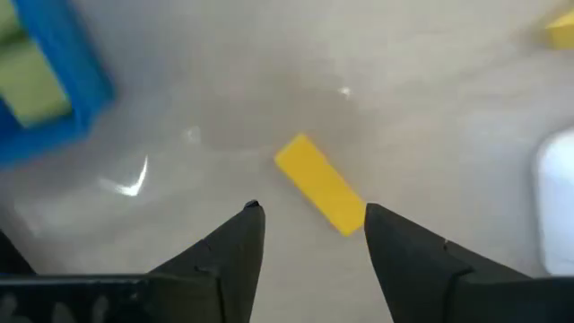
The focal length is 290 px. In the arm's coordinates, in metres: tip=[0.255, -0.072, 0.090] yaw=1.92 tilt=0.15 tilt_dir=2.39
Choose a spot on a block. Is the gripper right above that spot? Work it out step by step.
Block: pixel (301, 161)
Going straight down, the gripper lands at: (290, 161)
Gap right in the picture ≈ 0.007 m
Gap up in the picture ≈ -0.001 m
Picture right, in the arm's axes = (cos(yaw), sin(yaw)) = (cos(1.92), sin(1.92)) = (-0.342, 0.940)
Picture up, in the arm's axes = (-sin(yaw), cos(yaw)) = (-0.940, -0.342)
Move = gap right · picture right + gap up · picture up = 0.007 · (-0.342, 0.940) + (-0.001) · (-0.940, -0.342) = (-0.001, 0.007) m
Goal = tip + move = (0.255, -0.072) + (-0.001, 0.007) = (0.254, -0.065) m
Distance to move = √((-0.001)² + 0.007²) = 0.007 m
Lined up (within 0.02 m)? 0.007 < 0.02, so yes
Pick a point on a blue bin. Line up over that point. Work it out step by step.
Blue bin: pixel (48, 19)
Going straight down, the gripper lands at: (290, 161)
Gap right in the picture ≈ -0.119 m
Gap up in the picture ≈ 0.077 m
Picture right, in the arm's axes = (cos(yaw), sin(yaw)) = (cos(1.92), sin(1.92)) = (-0.342, 0.940)
Picture up, in the arm's axes = (-sin(yaw), cos(yaw)) = (-0.940, -0.342)
Move = gap right · picture right + gap up · picture up = -0.119 · (-0.342, 0.940) + 0.077 · (-0.940, -0.342) = (-0.032, -0.138) m
Goal = tip + move = (0.255, -0.072) + (-0.032, -0.138) = (0.223, -0.210) m
Distance to move = √((-0.032)² + (-0.138)²) = 0.142 m
Lined up already (within 0.02 m)? 0.142 ≥ 0.02, so no
